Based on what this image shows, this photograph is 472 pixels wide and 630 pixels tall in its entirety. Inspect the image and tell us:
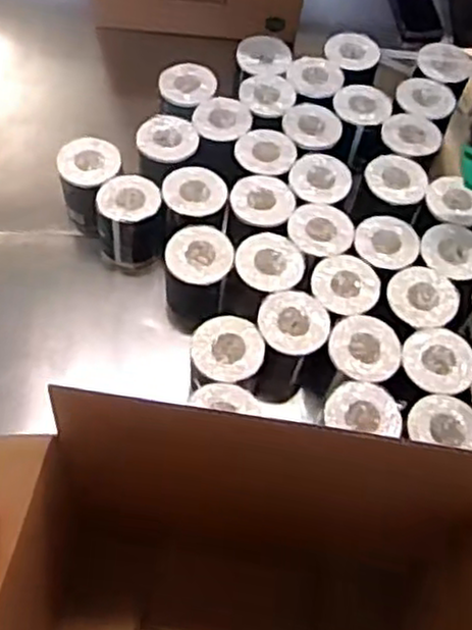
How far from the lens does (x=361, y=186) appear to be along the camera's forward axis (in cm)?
115.0

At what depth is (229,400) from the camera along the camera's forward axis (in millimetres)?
929

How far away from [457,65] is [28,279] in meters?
0.775

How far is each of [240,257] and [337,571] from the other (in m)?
0.417

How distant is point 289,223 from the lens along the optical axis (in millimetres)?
1064

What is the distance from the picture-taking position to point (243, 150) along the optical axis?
1.117 meters

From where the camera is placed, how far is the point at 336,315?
99.9 cm

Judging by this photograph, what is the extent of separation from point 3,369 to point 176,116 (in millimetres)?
469

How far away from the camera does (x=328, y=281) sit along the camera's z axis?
3.337ft

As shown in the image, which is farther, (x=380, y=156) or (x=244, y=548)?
(x=380, y=156)

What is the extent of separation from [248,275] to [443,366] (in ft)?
0.916

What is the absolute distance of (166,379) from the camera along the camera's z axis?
1062 millimetres

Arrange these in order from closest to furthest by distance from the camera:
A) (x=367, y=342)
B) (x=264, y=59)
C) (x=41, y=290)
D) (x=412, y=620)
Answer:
(x=412, y=620) → (x=367, y=342) → (x=41, y=290) → (x=264, y=59)

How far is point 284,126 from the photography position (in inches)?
45.05

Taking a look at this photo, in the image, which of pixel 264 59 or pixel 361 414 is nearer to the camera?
pixel 361 414

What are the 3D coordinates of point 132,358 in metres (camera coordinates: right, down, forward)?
(-0.152, 0.063, 1.080)

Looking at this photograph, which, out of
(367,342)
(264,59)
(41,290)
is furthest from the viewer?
(264,59)

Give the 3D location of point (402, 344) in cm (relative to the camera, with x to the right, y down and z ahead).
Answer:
(21.6, 3.7, 98.7)

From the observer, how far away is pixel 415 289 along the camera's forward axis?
1017mm

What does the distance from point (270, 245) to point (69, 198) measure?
13.09 inches

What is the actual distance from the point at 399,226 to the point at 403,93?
28.3 cm

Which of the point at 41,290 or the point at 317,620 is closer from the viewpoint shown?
the point at 317,620

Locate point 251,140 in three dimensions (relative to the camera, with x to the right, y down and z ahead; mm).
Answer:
(23, -268, 1125)
